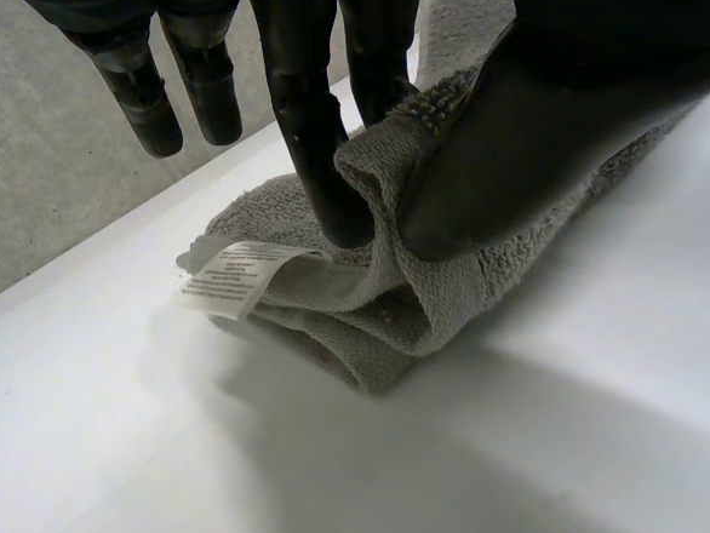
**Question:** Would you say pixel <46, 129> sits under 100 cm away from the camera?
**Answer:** yep

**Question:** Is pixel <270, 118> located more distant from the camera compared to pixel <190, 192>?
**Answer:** yep

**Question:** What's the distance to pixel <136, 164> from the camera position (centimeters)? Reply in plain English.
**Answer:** Seen from the camera, pixel <136, 164> lies at a depth of 65.3 cm.

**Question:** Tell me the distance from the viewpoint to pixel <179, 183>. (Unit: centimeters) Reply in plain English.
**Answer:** The distance from the camera to pixel <179, 183> is 66.7 cm.

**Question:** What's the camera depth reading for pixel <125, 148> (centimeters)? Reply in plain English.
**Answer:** The z-distance from the camera to pixel <125, 148> is 64.2 cm.

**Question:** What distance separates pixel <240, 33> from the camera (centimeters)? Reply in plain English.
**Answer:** From the lens, pixel <240, 33> is about 70.0 cm away.

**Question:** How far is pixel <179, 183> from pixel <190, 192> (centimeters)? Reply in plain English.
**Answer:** The estimated distance from pixel <190, 192> to pixel <179, 183> is 8.8 cm.

